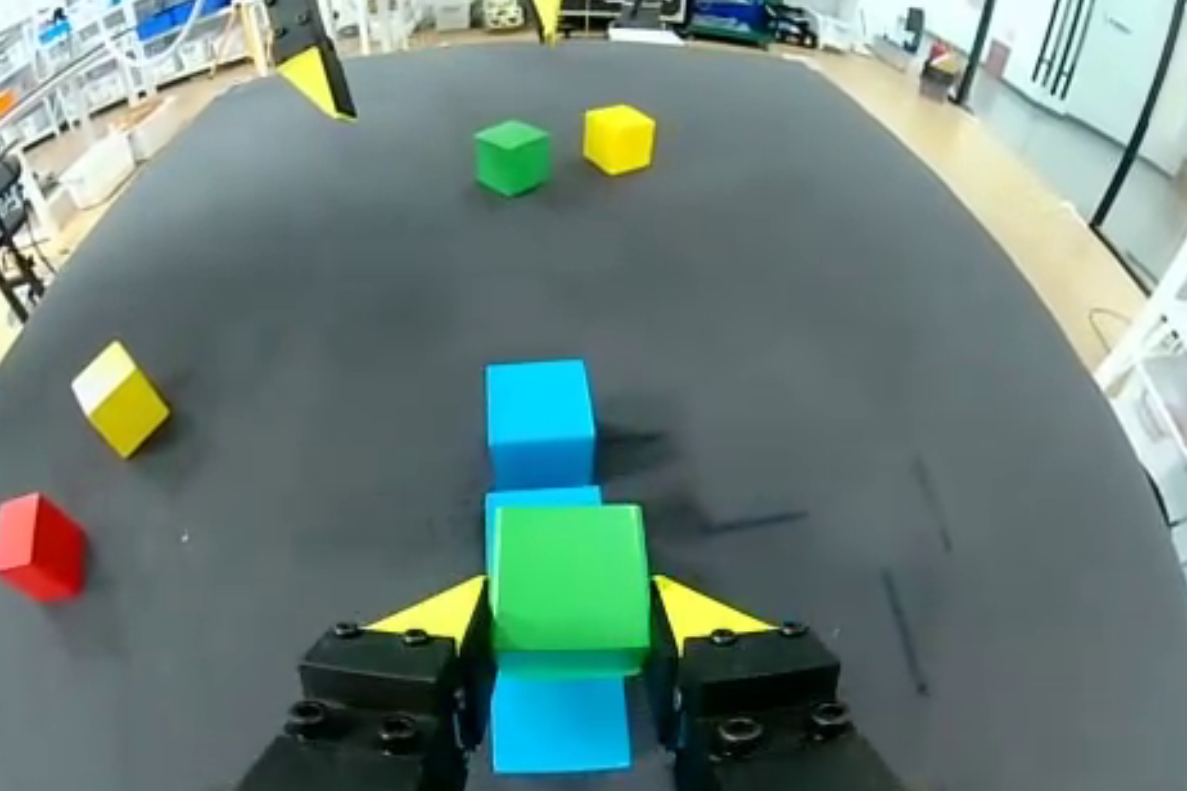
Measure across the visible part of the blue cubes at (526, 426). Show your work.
Physical size: about 3.0 cm
Opposite edges: (486, 429), (593, 423)
Size in the image = sqrt((593 - 486)^2 + (429 - 423)^2) = 107 px
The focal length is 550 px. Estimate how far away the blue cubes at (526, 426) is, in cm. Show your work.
Depth = focal length * physical size / size in the image = 550 * 3.0 / 107 = 15.4 cm
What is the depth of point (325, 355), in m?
0.204
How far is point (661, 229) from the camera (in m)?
0.265
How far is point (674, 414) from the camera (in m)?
0.192
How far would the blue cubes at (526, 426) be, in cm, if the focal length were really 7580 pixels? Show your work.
Depth = focal length * physical size / size in the image = 7580 * 3.0 / 107 = 212.5 cm
